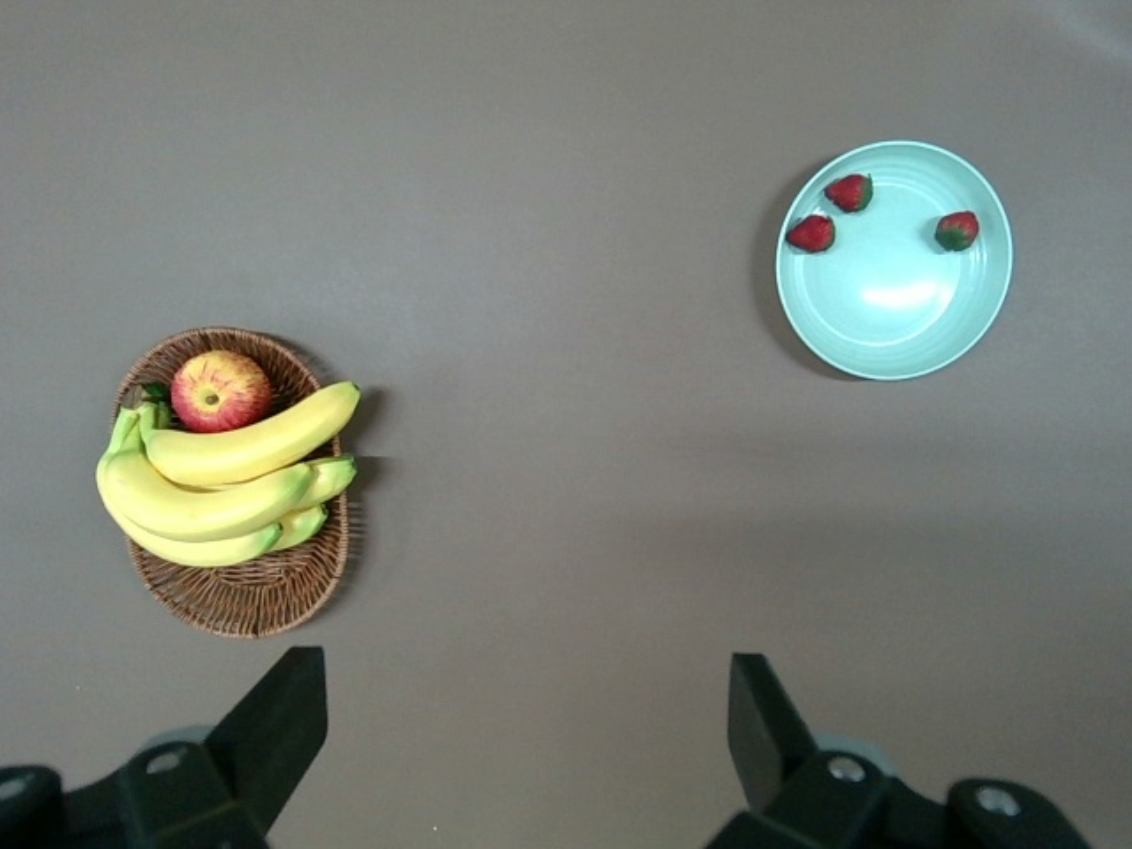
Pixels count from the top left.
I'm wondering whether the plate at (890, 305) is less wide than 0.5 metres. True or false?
true
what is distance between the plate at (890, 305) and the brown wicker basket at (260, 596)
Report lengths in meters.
0.625 metres
